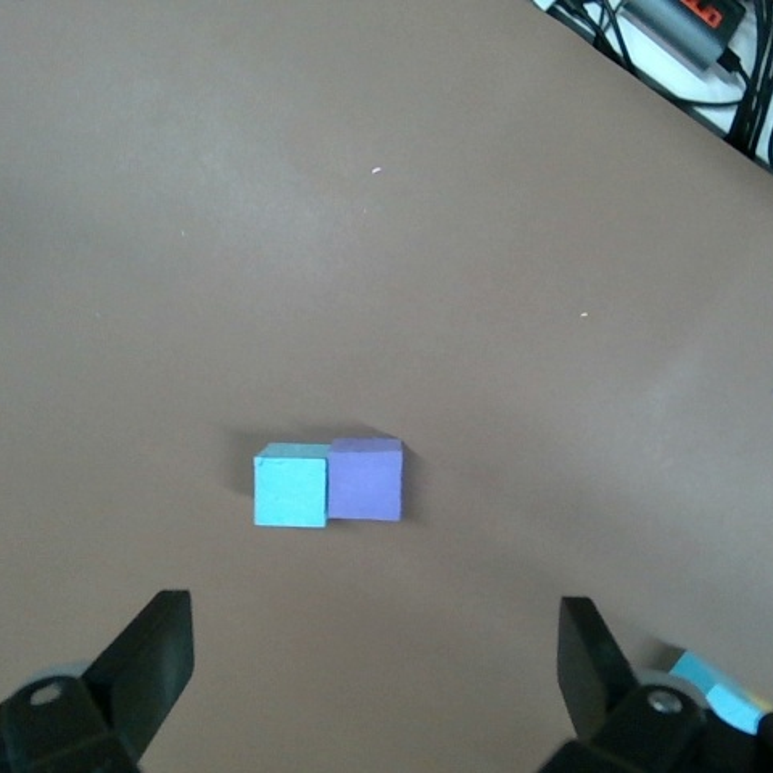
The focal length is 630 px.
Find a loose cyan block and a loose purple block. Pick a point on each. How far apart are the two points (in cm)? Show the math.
Loose cyan block: at (290, 488), depth ~ 51.9 cm
Loose purple block: at (366, 480), depth ~ 52.2 cm
Difference across the image ~ 6.3 cm
Depth difference = 52.2 - 51.9 = 0.3 cm
Straight-line distance = sqrt(difference across the image**2 + depth difference**2) = sqrt(6.3**2 + 0.3**2) = 6.3 cm
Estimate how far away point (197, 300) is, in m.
0.560
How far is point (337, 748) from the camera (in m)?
0.612
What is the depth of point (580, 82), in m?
0.546
